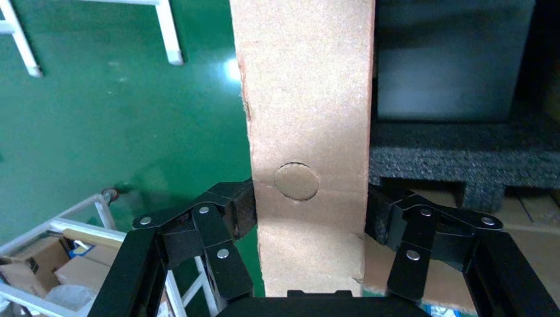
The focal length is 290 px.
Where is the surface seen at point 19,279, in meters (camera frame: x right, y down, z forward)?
(-1.145, 0.516, 1.251)

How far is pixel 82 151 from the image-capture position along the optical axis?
1733 millimetres

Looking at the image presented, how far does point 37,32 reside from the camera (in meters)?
1.413

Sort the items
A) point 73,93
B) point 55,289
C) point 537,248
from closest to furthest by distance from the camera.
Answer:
1. point 537,248
2. point 55,289
3. point 73,93

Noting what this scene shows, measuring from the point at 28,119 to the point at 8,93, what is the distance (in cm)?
17.5

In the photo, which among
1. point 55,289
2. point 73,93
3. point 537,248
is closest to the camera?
point 537,248

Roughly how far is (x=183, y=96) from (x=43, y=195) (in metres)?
1.734

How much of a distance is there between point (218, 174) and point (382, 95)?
111.9 cm

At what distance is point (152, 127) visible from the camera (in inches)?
56.23

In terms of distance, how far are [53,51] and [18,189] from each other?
4.849ft

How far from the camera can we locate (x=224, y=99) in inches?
47.58

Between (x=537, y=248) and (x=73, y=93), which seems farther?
(x=73, y=93)

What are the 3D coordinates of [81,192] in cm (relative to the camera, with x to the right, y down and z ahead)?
(-136.6, 21.0, 195.4)

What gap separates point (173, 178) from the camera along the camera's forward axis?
5.106 feet

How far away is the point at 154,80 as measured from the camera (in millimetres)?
1290

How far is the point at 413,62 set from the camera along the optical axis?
37.5 cm

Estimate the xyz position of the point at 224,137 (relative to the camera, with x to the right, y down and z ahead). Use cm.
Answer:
(-25.3, -11.3, 130.1)

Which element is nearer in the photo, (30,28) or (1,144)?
(30,28)

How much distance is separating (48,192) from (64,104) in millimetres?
922

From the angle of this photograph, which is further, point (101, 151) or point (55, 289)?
point (101, 151)

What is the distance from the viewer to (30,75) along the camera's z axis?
62.58 inches

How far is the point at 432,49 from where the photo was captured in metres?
0.360

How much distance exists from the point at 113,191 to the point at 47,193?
0.827 meters
